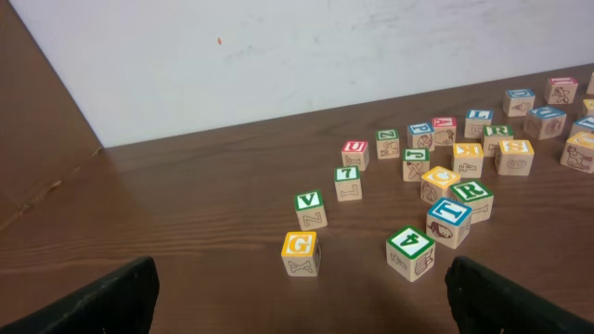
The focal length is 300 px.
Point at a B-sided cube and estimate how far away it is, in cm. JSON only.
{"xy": [409, 245], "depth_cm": 25.6}
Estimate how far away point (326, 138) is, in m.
0.507
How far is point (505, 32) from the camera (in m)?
0.522
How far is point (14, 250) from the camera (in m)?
0.430
